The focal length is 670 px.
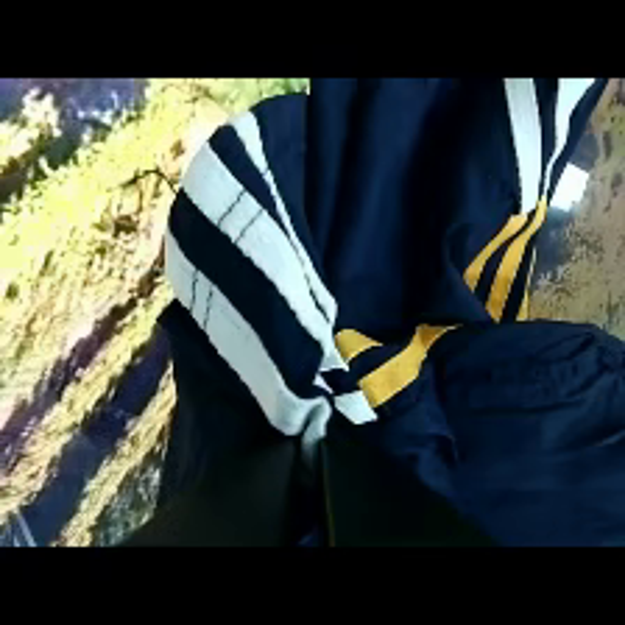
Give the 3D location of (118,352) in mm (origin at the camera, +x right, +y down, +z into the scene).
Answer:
(-58, 10, 224)

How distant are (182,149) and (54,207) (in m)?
0.05

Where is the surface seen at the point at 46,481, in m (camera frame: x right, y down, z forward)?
(-0.081, 0.052, 0.222)

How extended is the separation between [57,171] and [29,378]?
0.06m

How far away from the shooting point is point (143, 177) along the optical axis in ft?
0.70

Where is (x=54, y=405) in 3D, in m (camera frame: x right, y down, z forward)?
(-0.077, 0.027, 0.217)

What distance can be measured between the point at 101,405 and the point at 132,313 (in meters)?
0.03

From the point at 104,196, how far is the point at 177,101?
0.126 ft

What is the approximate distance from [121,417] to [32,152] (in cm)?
9.2

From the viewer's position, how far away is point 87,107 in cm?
19.8

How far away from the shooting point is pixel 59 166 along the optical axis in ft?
0.65

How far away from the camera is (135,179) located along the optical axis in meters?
0.21

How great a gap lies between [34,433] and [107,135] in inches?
3.83

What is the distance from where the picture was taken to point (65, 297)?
0.686 feet

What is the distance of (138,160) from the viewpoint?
21.1 centimetres

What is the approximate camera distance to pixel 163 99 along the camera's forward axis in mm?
211

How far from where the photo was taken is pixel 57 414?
218mm

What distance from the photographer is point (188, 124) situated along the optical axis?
21.7 cm
